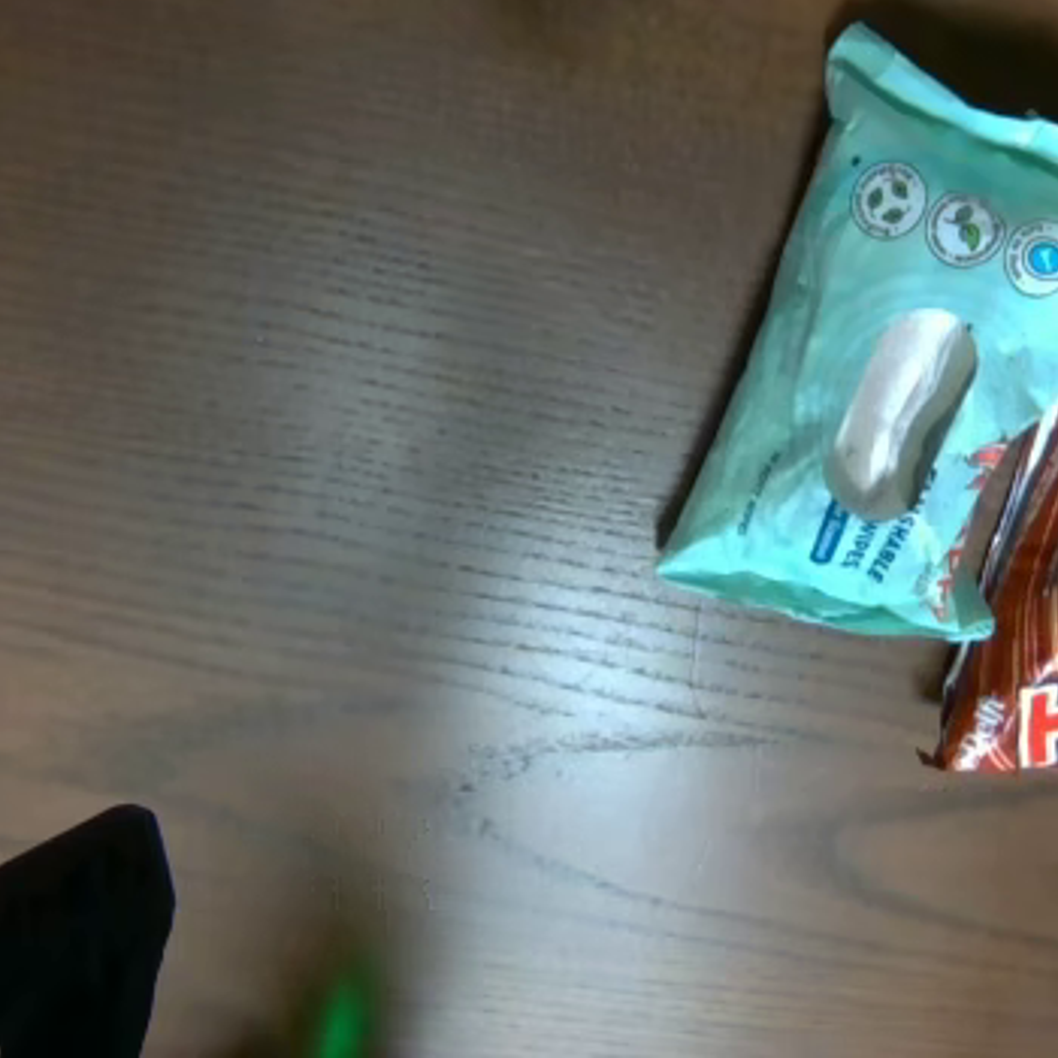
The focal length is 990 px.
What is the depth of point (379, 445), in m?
0.23
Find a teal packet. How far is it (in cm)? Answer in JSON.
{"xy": [986, 246], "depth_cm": 17.9}
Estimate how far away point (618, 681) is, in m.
0.27
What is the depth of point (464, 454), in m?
0.24
